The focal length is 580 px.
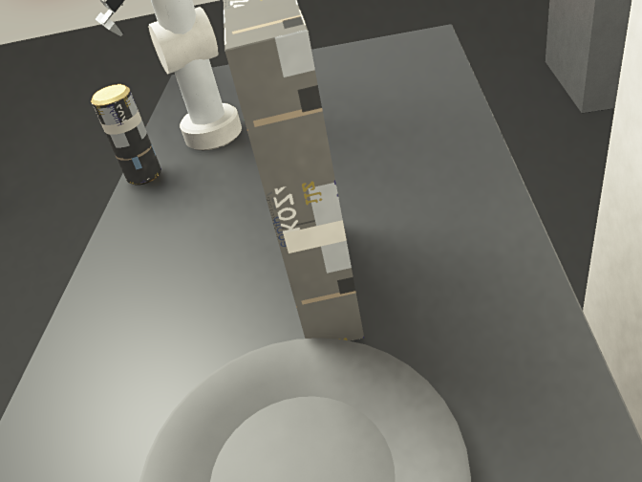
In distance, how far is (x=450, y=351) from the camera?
51.4 cm

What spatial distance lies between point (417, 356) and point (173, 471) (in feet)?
0.73

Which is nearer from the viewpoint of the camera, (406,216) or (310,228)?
(310,228)

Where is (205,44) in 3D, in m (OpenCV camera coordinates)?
(-0.157, -0.269, 0.790)

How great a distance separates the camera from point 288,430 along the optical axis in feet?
1.55

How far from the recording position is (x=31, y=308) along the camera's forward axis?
7.032ft

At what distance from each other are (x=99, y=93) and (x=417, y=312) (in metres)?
0.51

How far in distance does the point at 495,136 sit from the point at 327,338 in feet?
1.27

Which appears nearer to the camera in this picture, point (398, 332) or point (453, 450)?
point (453, 450)

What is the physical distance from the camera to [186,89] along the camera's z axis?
82.7cm

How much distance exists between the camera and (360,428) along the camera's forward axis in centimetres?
46.5

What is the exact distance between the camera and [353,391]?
0.49m

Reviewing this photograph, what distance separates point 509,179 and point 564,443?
337 mm

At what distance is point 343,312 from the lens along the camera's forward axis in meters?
0.52

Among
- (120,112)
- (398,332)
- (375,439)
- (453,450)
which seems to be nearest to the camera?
(453,450)

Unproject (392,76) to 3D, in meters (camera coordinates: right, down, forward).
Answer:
(0.115, -0.267, 0.954)

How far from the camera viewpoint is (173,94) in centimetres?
106.1

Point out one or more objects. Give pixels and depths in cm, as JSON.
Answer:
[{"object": "can", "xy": [126, 134], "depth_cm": 77.3}, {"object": "box", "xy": [293, 160], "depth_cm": 41.5}]
